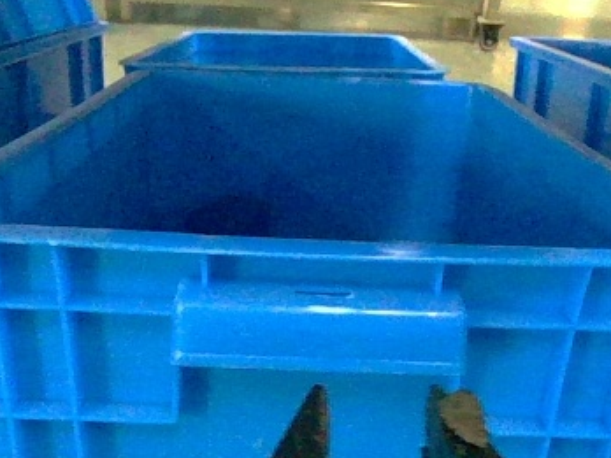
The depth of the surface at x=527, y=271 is 24.9 centimeters.
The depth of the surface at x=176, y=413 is 26.8 centimeters.
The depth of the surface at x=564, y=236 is 40.3 centimeters.
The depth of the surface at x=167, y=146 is 64.5 centimeters.
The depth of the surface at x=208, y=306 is 24.2 centimeters.
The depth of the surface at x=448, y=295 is 24.7 centimeters.
